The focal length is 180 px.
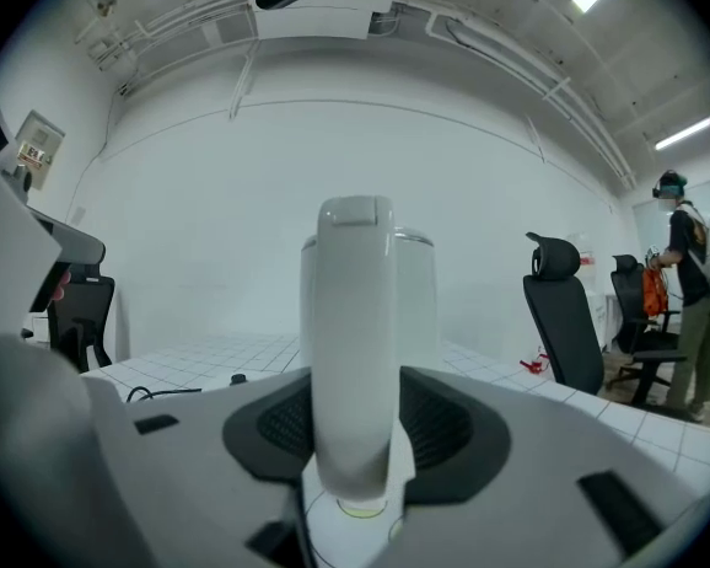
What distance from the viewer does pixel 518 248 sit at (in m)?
0.95

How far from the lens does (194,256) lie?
2.493ft

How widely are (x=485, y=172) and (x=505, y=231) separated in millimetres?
417

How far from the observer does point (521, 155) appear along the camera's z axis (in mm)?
1009

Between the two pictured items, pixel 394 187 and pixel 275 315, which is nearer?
pixel 275 315

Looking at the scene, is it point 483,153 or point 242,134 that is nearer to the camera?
point 242,134

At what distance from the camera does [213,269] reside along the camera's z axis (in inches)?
30.25

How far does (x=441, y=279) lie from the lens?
879 millimetres

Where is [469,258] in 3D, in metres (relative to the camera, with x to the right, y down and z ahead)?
(0.623, -0.134, 0.902)

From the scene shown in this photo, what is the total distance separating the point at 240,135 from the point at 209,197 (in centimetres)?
41.0

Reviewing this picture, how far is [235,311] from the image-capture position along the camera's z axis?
77.1cm

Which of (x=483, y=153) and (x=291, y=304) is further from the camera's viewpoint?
(x=483, y=153)

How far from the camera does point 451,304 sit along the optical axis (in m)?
0.88

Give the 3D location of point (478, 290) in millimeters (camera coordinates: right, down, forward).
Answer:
(675, 41, 901)

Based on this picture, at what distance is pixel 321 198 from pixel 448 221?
674 millimetres

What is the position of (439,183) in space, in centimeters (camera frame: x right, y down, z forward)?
(46.8, -56.1, 90.2)

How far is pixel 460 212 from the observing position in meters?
0.91

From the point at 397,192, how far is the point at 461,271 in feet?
1.74

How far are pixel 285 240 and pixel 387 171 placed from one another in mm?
628

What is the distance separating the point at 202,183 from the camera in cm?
77.2

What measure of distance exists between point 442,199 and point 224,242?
3.749ft
